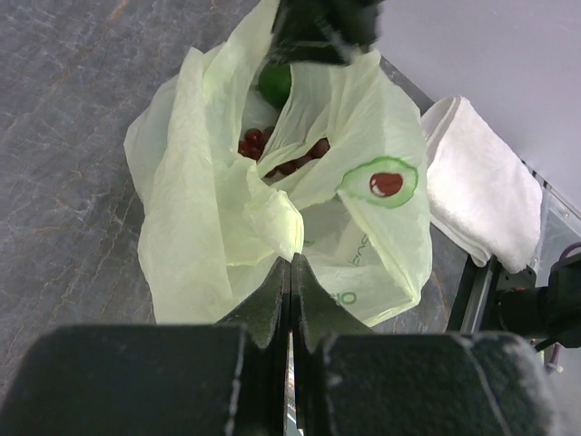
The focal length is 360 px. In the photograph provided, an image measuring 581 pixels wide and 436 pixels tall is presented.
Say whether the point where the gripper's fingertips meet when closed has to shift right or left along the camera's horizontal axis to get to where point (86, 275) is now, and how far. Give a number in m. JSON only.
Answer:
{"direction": "left", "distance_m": 0.177}

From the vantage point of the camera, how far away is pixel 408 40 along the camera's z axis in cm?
57.3

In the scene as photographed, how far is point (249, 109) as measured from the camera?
1.392 ft

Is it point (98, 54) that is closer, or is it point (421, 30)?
point (98, 54)

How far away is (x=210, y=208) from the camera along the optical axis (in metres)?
0.21

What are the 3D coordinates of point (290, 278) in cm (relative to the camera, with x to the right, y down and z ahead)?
(-0.2, 2.0, 11.9)

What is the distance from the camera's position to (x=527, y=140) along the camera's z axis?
61.0cm

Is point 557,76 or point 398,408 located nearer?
point 398,408

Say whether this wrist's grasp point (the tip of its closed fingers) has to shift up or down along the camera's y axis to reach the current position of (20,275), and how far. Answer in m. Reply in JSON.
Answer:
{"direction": "down", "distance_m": 0.027}

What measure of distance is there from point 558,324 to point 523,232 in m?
0.14

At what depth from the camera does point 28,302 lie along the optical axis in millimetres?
278

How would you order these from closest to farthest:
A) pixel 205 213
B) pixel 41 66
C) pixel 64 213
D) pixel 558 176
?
pixel 205 213 < pixel 64 213 < pixel 41 66 < pixel 558 176

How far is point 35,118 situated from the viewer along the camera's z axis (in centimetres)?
32.6

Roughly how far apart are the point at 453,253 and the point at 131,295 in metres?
0.41

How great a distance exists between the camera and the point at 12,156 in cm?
30.7

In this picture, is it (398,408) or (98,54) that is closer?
(398,408)

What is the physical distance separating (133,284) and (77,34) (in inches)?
10.71

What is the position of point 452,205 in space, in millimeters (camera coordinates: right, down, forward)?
(207, -18, 468)

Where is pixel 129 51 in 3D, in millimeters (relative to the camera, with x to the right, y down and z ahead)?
(-184, -185, 389)

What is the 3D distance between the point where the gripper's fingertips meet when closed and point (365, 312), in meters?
0.09

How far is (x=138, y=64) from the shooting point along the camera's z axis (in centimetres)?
38.7

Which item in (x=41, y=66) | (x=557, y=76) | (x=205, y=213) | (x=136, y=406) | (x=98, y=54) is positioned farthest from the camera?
(x=557, y=76)

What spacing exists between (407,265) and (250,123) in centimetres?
27.0

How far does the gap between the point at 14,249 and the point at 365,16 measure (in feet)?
1.05

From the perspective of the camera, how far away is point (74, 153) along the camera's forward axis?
0.33 metres

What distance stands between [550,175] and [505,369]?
2.487 ft

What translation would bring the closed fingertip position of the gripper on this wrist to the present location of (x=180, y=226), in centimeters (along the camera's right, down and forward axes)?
(-6.4, -1.4, 5.5)
